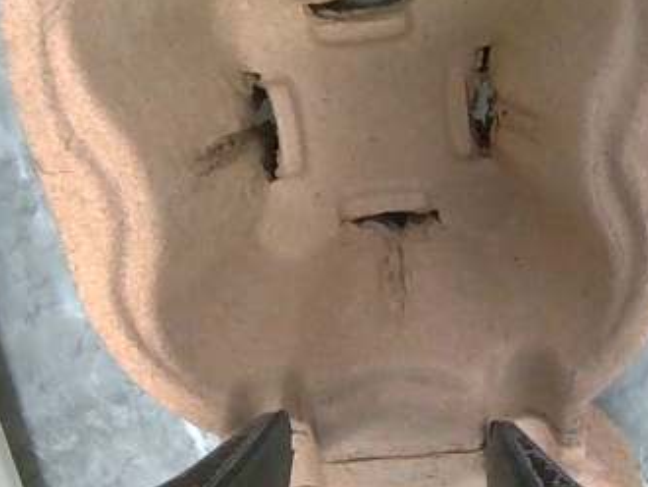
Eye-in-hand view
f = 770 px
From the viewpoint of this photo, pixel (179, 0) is 14 cm away.
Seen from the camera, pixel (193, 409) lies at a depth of 14 cm.
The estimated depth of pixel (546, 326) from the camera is 14 cm.
